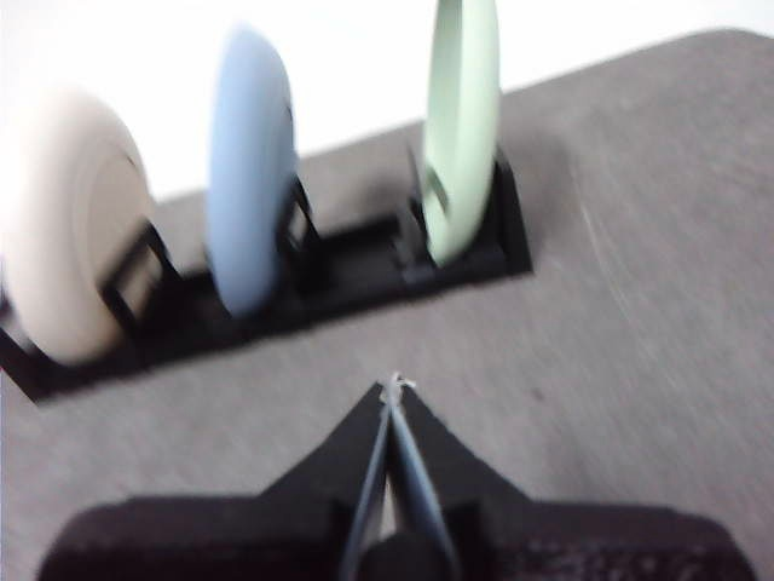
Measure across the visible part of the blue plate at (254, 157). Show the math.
Real span ~ 18.4 cm
Opposite edges: (241, 315), (263, 38)
Span in the image = sqrt((263 - 241)**2 + (315 - 38)**2) = 278 px
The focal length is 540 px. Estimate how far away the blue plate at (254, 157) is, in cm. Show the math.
Distance from the camera = focal length * real span / span in the image = 540 * 18.4 / 278 = 35.7 cm
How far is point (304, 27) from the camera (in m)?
0.654
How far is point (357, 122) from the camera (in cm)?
71.7
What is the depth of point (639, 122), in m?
0.523
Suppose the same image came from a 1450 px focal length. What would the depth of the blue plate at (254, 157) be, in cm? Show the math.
Distance from the camera = focal length * real span / span in the image = 1450 * 18.4 / 278 = 96.0 cm
